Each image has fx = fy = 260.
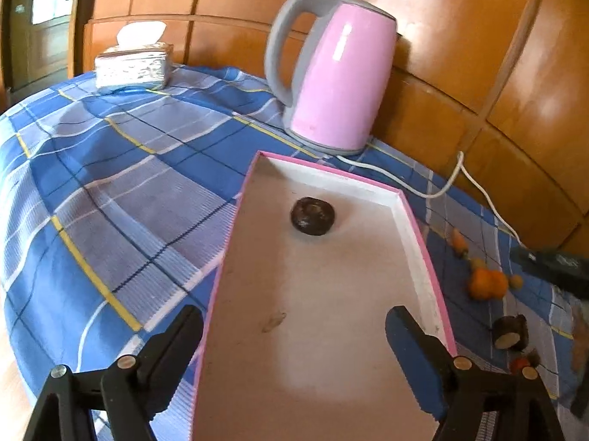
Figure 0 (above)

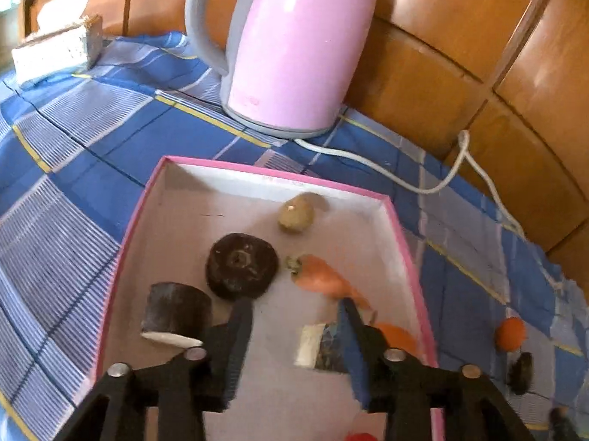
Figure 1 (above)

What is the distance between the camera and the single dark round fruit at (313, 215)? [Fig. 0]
24.6 centimetres

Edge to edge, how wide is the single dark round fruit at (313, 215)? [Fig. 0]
4.3 centimetres

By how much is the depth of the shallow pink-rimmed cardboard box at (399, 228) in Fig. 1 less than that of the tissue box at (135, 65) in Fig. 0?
18.9 centimetres

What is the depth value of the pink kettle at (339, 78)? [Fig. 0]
31.1 centimetres

